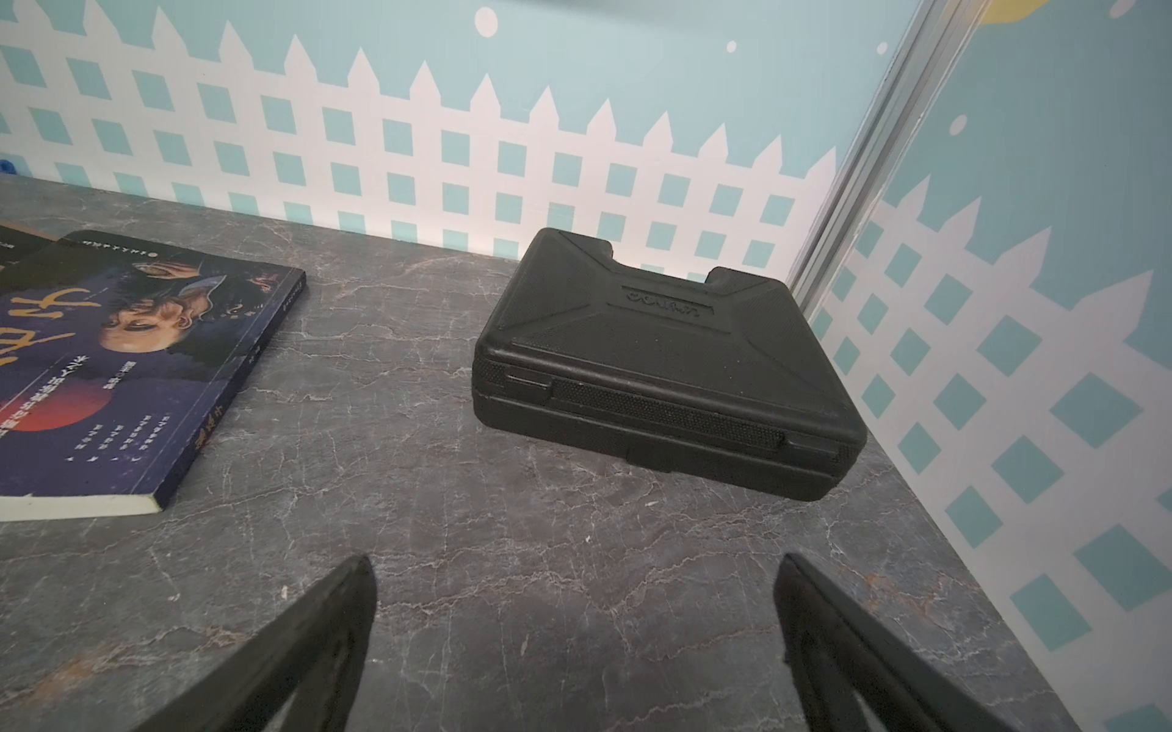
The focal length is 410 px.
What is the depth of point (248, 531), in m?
0.195
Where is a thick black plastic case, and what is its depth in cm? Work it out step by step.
Pixel: (666, 373)
Edge pixels: (486, 322), (854, 406)
Size in the image = sqrt((854 - 486)^2 + (406 - 322)^2) = 377 px
Real size ≈ 22.5 cm
Depth = focal length * real size / size in the image = 410 * 22.5 / 377 = 24.5 cm
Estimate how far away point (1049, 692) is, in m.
0.204
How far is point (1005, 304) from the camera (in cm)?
29.8
